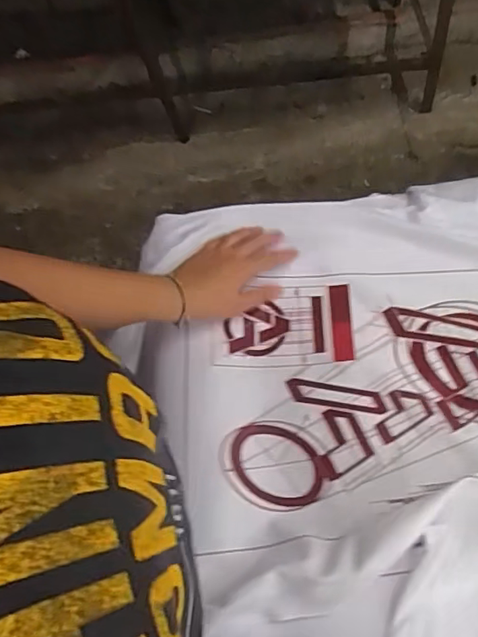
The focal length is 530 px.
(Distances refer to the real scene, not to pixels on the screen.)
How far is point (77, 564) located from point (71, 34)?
1.963 meters

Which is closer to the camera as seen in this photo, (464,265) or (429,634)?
(429,634)

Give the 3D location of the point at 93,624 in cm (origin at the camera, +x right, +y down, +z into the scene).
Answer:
(-5.9, 13.7, 25.3)

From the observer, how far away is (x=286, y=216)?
0.674 metres

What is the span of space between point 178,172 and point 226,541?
142.7cm

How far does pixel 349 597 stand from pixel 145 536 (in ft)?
0.957

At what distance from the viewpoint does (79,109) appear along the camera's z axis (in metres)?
1.732

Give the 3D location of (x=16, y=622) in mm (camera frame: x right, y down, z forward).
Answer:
(-81, 120, 231)

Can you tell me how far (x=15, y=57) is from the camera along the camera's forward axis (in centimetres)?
191.7

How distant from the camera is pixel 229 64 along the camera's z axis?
1.827 metres

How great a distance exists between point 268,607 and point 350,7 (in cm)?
203.1

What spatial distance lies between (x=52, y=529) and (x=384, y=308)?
1.473 feet

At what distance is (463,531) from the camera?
0.493 m

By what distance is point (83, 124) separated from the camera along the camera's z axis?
1794mm

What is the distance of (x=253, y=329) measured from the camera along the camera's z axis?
0.628 metres

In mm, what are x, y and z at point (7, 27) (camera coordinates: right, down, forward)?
(-679, -910, 1874)

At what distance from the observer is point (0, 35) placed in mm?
1878

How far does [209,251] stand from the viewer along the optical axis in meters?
0.630

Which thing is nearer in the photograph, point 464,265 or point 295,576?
point 295,576

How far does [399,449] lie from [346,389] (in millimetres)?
90
